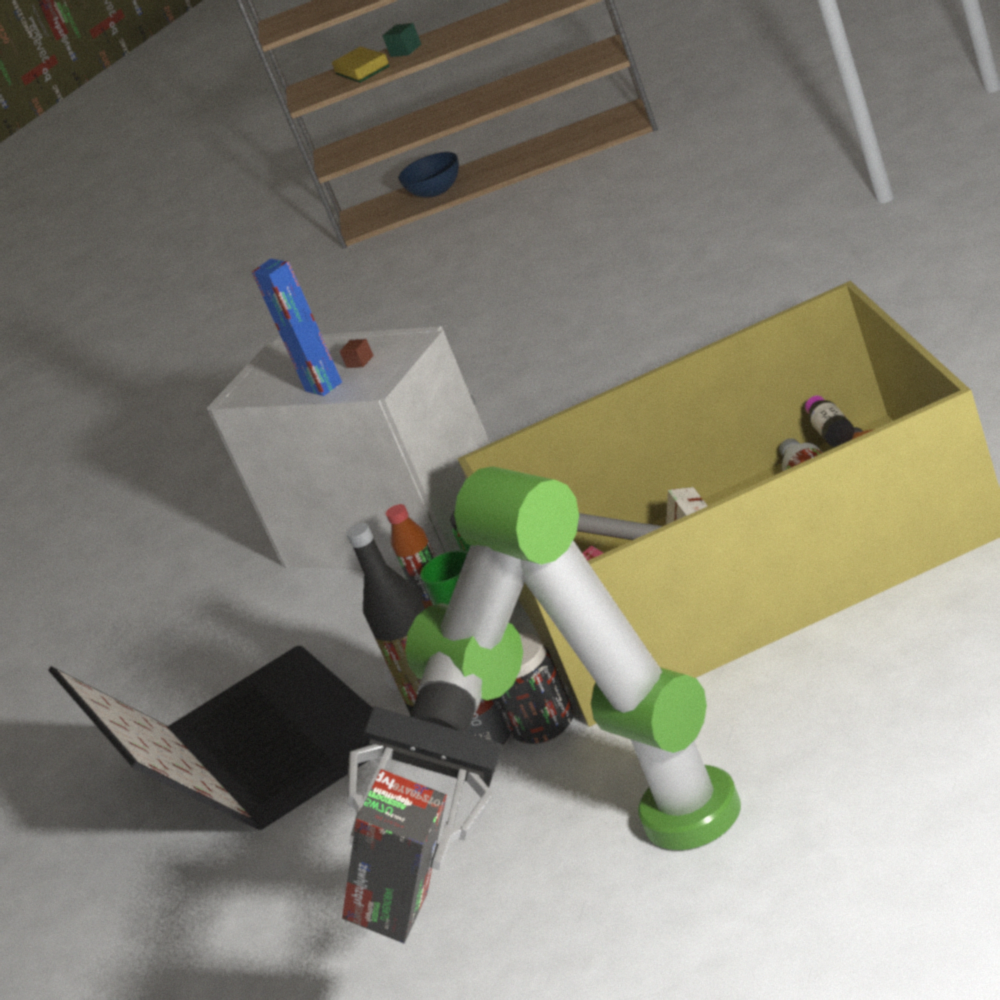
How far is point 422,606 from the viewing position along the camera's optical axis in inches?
121.39

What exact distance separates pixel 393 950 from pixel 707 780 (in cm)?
41.9

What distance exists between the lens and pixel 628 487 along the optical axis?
3343 millimetres

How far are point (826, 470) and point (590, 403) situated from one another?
0.44m

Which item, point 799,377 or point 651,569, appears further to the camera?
point 799,377

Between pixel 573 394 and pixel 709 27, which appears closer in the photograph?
pixel 573 394

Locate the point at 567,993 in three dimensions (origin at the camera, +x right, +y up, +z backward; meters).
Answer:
(0.075, -0.545, -2.626)

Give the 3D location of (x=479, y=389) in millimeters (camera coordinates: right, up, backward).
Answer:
(-34, 182, -3912)

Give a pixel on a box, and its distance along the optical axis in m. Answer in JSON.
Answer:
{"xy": [297, 326], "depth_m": 3.347}

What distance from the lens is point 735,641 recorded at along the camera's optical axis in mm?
3025

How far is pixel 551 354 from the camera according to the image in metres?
3.93

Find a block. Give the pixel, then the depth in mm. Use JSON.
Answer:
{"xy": [356, 353], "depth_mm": 3422}

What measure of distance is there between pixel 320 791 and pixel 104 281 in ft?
6.76

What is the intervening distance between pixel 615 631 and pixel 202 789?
0.72 m

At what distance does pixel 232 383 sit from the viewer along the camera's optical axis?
3.54 meters

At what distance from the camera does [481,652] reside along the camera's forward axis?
2.61m

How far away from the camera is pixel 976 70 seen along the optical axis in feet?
14.04

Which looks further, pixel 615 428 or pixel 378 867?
pixel 615 428

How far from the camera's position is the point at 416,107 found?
5.12 m
